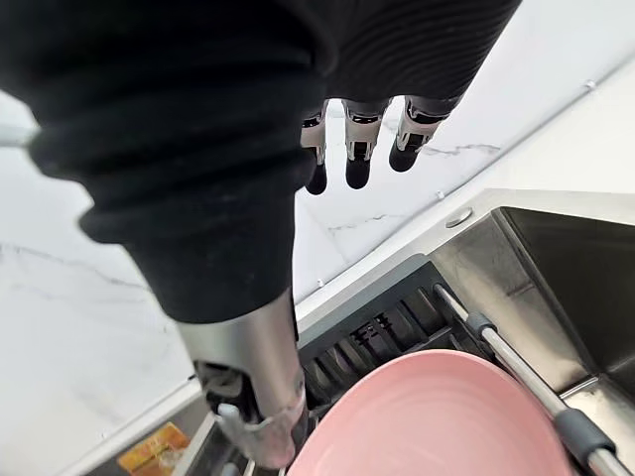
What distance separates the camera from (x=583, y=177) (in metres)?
0.254

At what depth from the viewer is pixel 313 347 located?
1.049 ft

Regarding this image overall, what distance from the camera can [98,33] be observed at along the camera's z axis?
3.9cm

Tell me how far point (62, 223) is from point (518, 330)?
0.672m

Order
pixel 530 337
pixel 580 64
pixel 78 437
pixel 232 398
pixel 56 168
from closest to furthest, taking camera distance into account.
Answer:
pixel 56 168, pixel 232 398, pixel 530 337, pixel 580 64, pixel 78 437

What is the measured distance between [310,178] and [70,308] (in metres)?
0.680

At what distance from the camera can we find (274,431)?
8.5cm

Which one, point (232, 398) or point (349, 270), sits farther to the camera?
point (349, 270)

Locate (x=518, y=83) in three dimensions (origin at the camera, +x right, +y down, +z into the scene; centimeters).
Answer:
(30.3, -24.1, 43.1)

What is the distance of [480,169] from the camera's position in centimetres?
46.2

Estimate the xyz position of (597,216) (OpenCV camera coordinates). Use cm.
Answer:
(15.7, -1.8, 16.1)

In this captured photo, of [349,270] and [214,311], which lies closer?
[214,311]

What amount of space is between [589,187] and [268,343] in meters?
0.298

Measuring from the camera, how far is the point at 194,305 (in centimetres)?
6.2

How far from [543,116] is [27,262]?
2.910 feet

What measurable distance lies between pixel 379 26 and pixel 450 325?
28.7cm

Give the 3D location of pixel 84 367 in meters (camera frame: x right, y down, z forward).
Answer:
(-0.439, 0.230, 0.579)

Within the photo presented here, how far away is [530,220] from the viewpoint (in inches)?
8.87

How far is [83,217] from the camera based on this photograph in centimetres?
5.4

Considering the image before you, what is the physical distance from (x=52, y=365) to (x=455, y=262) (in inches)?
29.46

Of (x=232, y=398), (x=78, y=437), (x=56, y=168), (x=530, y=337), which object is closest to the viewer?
(x=56, y=168)

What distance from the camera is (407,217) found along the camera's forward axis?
487mm
